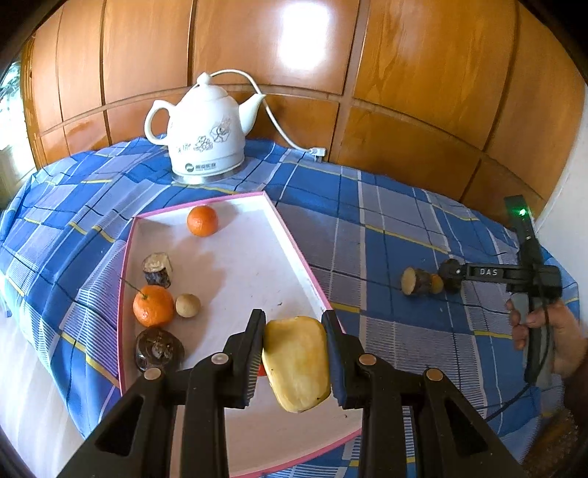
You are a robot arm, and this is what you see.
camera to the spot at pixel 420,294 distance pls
23.6 cm
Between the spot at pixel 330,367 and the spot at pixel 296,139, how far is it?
51.4 cm
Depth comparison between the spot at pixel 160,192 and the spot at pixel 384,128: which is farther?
the spot at pixel 384,128
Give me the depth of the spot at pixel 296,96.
40.9 cm
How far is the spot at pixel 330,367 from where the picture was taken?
8.7 cm
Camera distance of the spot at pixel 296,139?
48.5 cm
